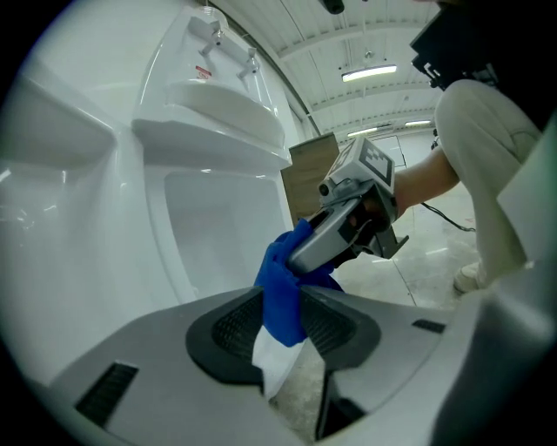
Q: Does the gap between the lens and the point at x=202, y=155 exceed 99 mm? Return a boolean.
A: True
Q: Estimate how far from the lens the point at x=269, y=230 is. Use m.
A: 0.346 m
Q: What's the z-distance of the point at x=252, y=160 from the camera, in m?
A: 0.216 m
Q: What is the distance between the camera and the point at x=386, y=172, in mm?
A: 128 mm
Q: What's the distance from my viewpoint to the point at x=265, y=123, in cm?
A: 17.8 cm
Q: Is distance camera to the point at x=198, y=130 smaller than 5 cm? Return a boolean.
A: False
